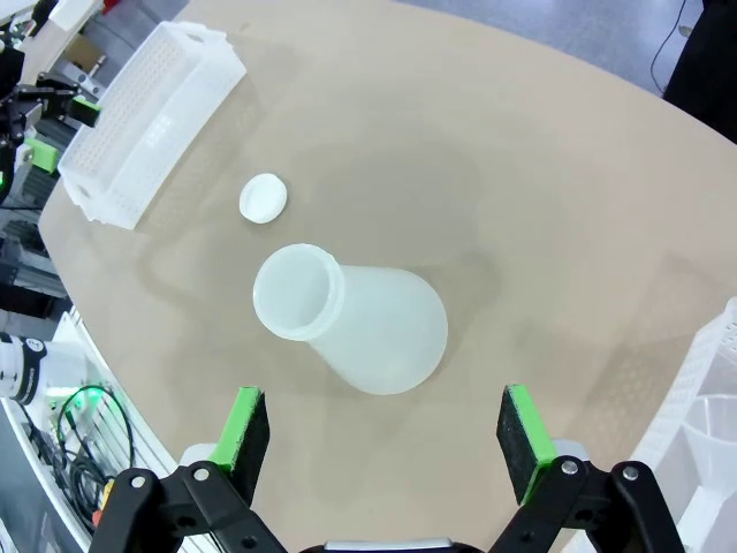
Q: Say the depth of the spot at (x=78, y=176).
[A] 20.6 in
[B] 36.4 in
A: [A]
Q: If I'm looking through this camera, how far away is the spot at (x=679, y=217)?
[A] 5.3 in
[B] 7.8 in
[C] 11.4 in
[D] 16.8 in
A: [C]
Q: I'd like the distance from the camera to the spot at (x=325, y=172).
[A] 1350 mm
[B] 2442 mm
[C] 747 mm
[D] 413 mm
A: [D]
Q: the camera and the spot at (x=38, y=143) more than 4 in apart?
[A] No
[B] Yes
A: [B]
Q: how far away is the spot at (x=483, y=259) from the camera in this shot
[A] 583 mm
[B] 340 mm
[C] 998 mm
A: [B]
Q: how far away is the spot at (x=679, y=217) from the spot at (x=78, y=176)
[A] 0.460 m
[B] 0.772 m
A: [B]
